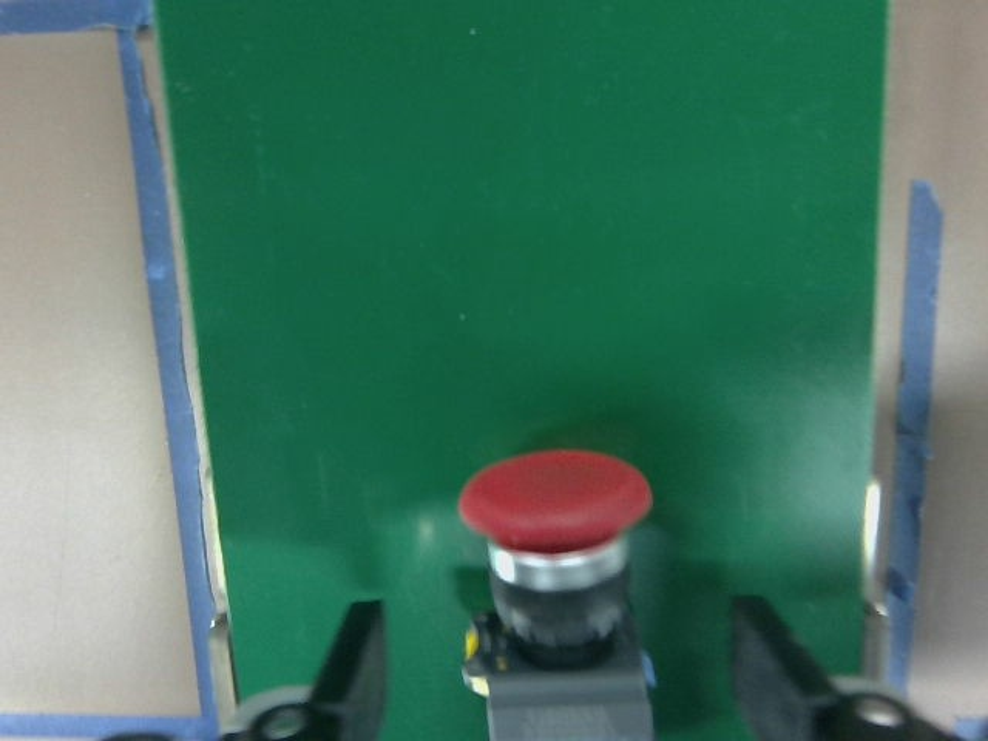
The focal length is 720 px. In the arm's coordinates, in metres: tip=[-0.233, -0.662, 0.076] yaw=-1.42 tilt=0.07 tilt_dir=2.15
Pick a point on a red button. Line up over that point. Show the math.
Red button: pixel (553, 500)
Where the gripper would land: (553, 629)
Gap right in the picture ≈ 0.001 m
Gap up in the picture ≈ 0.034 m
Picture right, in the arm's axes = (cos(yaw), sin(yaw)) = (cos(-1.42), sin(-1.42)) = (0.150, -0.989)
Picture up, in the arm's axes = (-sin(yaw), cos(yaw)) = (0.989, 0.150)
Move = gap right · picture right + gap up · picture up = 0.001 · (0.150, -0.989) + 0.034 · (0.989, 0.150) = (0.034, 0.004) m
New position = tip + move = (-0.233, -0.662) + (0.034, 0.004) = (-0.199, -0.658) m
Length of the move = √(0.034² + 0.004²) = 0.034 m
Lined up before moving (within 0.02 m)? 0.034 ≥ 0.02, so no
